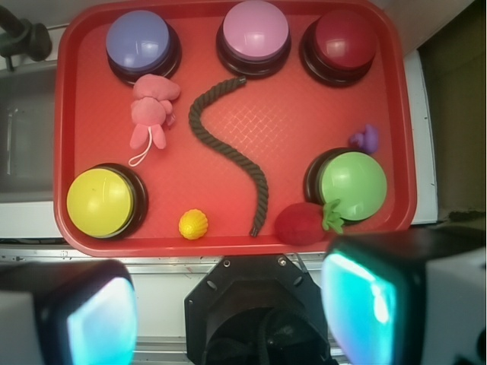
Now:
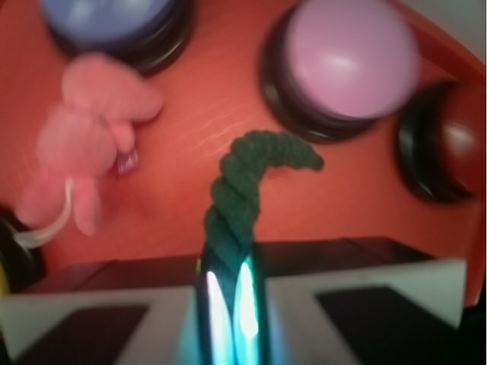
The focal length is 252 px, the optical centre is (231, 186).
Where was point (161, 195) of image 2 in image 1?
[193, 132]
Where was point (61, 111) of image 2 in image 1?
[139, 100]
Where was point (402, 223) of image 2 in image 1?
[328, 104]
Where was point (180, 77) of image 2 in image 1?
[183, 74]
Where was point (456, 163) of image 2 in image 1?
[333, 56]
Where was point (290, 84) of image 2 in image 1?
[232, 54]
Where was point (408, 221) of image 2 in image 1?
[332, 102]
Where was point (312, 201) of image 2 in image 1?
[270, 109]
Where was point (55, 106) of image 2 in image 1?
[129, 109]
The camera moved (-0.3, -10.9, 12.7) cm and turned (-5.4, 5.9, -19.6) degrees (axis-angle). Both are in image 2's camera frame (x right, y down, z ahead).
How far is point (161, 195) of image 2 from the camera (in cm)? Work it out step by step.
In image 1: (193, 132)
Lens distortion: small
Corrected for the turn = (193, 132) rotated by (5.4, -5.9, 19.6) degrees = (191, 91)
Disparity in y = 91 − 195 = -104 px
Pixels from centre = 91 − 186 = -95 px
Depth = (focal length × move down − pixels from centre × move ahead) / disparity = (252 × (-10.9) − (-95) × 12.7) / (-104) = (-2746.8 − (-1206.5)) / (-104) = -1540.3 / (-104) = 14.8 cm
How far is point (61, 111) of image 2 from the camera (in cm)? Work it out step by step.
In image 1: (139, 100)
Lens distortion: too large to triangulate
Depth ≈ 11.1 cm
